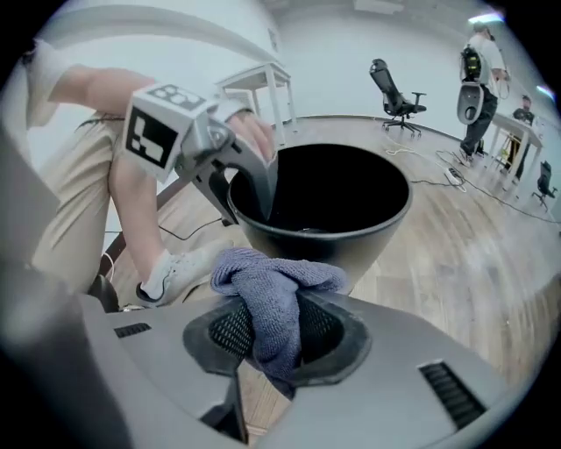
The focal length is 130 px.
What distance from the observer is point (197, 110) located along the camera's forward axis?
8.5 cm

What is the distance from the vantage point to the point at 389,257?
29.0 centimetres

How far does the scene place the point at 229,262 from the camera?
84 mm

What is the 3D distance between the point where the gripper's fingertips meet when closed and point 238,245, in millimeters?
336

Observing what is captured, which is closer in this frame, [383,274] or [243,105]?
[243,105]

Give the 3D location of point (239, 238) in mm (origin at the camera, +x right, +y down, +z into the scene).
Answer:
(-134, 54, 437)

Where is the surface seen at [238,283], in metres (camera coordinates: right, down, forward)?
(-0.026, 0.039, 0.079)

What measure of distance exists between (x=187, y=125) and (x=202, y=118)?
0.018m

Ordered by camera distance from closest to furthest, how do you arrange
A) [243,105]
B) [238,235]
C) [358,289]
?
[243,105], [358,289], [238,235]

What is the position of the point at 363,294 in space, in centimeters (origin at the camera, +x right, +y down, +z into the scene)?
(18.8, 15.9, 24.7)

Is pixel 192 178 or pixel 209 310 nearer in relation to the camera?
pixel 209 310

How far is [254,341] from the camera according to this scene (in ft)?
0.261

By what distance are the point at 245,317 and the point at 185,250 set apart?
1.626ft

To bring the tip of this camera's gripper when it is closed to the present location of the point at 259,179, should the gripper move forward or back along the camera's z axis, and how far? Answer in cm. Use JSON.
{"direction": "forward", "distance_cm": 3.9}

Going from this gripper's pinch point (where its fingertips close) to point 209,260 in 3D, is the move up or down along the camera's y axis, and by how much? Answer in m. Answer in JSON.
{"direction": "down", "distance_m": 0.049}

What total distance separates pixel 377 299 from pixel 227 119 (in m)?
0.404

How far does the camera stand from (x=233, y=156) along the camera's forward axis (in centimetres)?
12.9

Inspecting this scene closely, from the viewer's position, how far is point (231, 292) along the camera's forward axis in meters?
0.080

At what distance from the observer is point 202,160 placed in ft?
0.433

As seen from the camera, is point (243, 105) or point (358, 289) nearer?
point (243, 105)

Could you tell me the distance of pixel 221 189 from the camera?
0.579ft

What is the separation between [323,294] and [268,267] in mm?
43

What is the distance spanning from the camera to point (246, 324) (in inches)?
2.94

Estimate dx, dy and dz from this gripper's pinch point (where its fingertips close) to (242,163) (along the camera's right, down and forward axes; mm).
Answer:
(-33, -118, 28)

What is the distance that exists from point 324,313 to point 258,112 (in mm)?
2382

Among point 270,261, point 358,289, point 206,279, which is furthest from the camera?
point 206,279

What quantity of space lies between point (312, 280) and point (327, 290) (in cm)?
1.6
